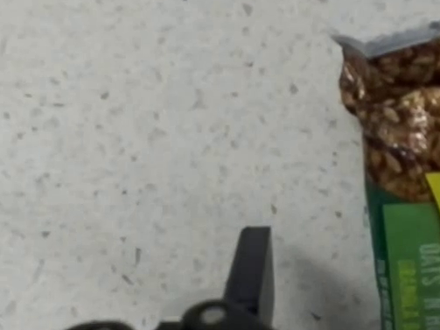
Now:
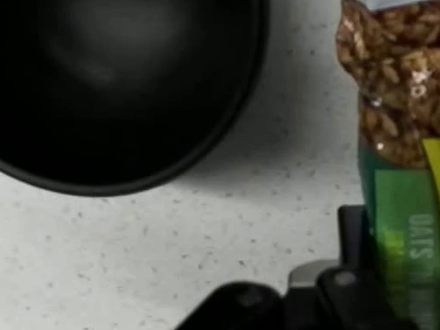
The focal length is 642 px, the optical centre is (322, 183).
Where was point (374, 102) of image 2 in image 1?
moved
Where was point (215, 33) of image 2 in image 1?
out of view
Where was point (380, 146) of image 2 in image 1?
moved
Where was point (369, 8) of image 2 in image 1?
moved
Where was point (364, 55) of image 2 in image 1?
moved
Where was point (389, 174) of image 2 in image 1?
moved
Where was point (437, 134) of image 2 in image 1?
moved
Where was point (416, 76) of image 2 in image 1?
moved
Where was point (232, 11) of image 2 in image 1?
out of view
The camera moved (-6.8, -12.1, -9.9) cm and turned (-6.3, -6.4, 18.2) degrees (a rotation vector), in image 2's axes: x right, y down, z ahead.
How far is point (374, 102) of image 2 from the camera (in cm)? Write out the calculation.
Match in image 1: it moved, so can't triangulate
Depth ~ 14.5 cm
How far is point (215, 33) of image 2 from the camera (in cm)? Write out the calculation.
Match in image 1: out of view, so can't triangulate
Depth ~ 23.1 cm
